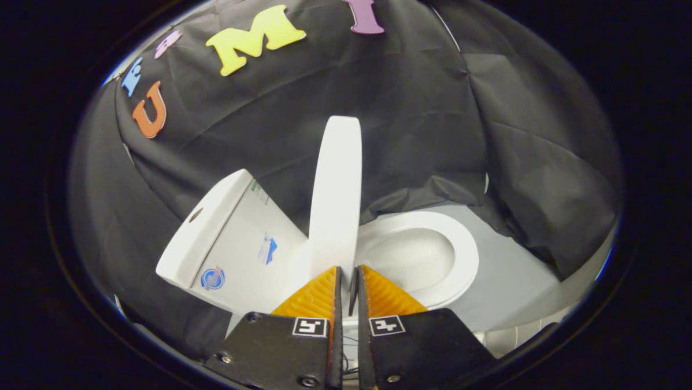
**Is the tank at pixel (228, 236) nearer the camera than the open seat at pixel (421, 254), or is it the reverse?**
the tank

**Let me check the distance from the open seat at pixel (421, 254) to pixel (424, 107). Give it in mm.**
754 millimeters

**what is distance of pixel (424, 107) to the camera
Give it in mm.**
752 millimeters

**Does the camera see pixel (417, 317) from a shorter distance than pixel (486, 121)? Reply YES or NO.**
YES

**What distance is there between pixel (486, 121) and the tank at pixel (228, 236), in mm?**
1030 millimeters

